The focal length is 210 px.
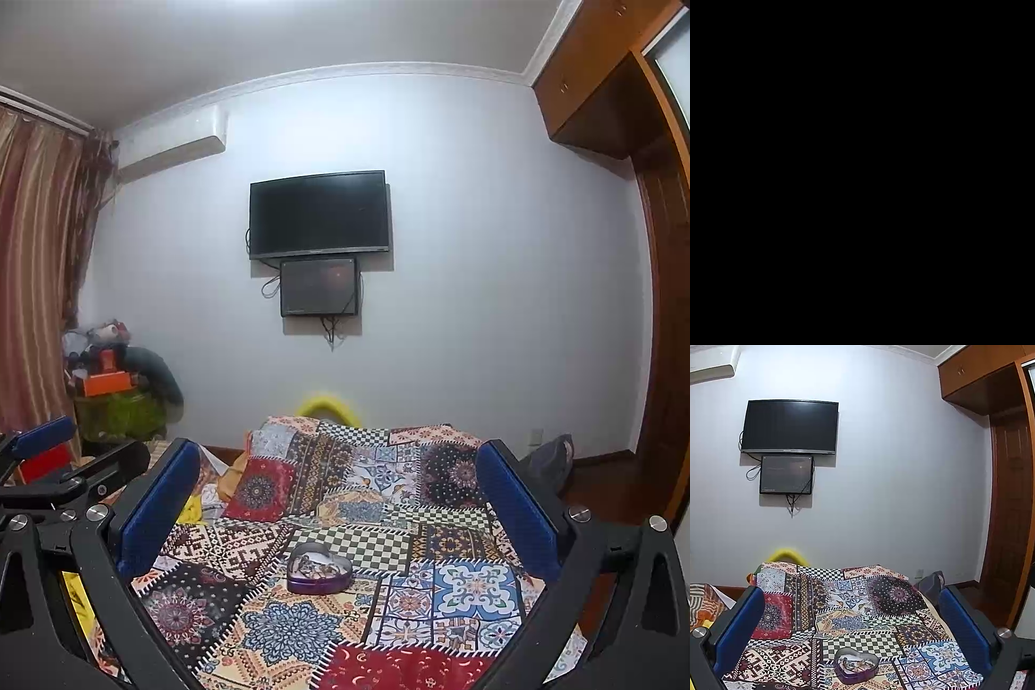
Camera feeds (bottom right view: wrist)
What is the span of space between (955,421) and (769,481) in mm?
1866

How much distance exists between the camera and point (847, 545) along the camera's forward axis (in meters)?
1.706

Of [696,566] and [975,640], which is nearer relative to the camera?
[975,640]

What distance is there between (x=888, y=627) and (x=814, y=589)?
14.85 inches

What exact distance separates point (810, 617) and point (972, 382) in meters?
2.044

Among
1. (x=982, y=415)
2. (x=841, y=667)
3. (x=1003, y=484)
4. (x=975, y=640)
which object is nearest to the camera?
(x=975, y=640)

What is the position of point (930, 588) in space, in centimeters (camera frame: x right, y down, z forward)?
(58.4, 59.9, 166.5)

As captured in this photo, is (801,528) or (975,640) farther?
(801,528)

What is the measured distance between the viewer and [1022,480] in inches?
61.73

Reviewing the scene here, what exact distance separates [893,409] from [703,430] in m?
1.649

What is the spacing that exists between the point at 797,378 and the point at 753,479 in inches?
36.57

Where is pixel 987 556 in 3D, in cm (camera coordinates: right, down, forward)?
(139.7, 42.0, 200.7)

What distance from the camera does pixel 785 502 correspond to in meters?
1.528

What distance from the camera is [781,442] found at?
1.403 meters

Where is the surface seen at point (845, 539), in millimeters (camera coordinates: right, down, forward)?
(-138, 177, 1696)

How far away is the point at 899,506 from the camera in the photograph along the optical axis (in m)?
1.797

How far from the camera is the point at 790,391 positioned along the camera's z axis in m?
1.427

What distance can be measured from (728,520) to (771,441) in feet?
2.283

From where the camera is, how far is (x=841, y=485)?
5.369 feet

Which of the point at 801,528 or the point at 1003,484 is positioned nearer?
the point at 801,528

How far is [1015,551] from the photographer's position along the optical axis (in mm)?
1619

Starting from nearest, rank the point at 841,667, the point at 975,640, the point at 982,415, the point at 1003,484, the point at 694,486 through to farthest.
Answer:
1. the point at 975,640
2. the point at 841,667
3. the point at 694,486
4. the point at 1003,484
5. the point at 982,415

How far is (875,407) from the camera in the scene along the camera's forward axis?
163.9cm
